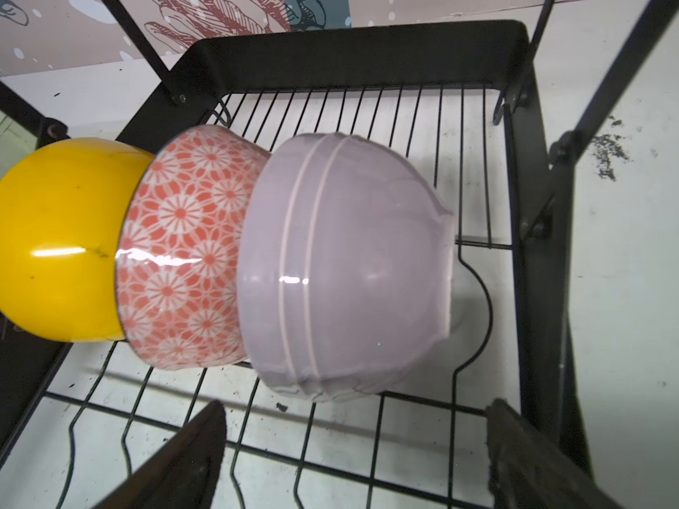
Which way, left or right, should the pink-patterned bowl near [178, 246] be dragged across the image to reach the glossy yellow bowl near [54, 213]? left
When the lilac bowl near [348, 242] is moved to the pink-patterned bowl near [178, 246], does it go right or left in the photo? left
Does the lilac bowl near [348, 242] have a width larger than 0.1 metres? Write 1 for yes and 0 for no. 0
